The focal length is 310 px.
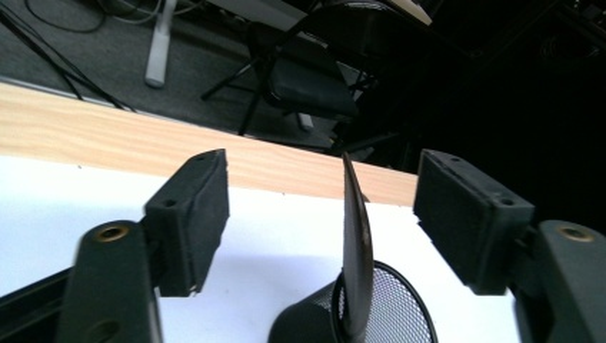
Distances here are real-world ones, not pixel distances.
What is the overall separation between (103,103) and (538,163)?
1.547 m

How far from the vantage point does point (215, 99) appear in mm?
1423

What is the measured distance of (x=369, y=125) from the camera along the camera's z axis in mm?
1543

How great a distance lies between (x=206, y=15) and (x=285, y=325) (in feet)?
6.508

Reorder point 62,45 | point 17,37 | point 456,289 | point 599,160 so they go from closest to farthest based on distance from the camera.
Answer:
point 456,289 → point 599,160 → point 17,37 → point 62,45

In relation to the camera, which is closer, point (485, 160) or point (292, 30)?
point (292, 30)

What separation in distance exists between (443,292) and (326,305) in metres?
0.276

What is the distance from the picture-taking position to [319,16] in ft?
2.498

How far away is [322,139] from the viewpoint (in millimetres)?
1636

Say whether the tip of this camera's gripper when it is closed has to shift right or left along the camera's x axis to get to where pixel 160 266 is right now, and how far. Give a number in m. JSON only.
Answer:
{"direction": "left", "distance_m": 0.043}

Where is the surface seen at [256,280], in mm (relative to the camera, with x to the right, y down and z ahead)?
(-42, 100, 282)

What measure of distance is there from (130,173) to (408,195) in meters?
0.442

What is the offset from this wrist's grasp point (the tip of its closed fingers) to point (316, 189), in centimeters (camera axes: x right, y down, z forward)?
(0.9, 1.7, 32.2)

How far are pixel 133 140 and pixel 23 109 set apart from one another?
92mm

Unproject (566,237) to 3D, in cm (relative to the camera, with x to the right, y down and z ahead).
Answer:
(5.5, 1.4, 6.4)

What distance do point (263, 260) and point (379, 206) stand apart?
0.702 ft

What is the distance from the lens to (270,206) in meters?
0.344

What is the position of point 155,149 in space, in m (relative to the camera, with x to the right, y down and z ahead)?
(-0.159, -0.024, 0.333)

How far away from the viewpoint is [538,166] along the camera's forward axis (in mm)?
1071

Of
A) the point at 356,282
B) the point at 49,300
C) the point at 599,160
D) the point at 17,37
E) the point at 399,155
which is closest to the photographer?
the point at 49,300

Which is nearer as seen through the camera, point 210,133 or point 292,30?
point 210,133

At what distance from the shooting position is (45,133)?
279 millimetres

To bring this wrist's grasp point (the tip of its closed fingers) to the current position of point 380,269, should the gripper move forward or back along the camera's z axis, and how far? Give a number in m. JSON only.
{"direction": "forward", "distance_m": 0.122}

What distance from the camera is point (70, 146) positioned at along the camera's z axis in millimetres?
285

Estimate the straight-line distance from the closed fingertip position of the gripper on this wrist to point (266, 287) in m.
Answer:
0.201

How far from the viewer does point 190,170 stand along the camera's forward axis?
0.293 ft

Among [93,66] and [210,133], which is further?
[93,66]
